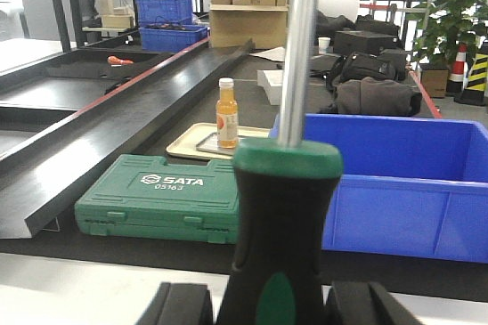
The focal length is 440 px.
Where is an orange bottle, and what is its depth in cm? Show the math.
Location: (225, 113)
Edge pixels: (225, 77), (228, 149)
Apparent span = √((228 − 225)² + (149 − 77)²) = 72 px
True span ≈ 20.1 cm
Depth = focal length × true span / apparent span = 440 × 20.1 / 72 = 122.8 cm
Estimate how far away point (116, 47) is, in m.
3.246
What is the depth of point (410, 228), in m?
0.806
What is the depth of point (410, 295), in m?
0.810
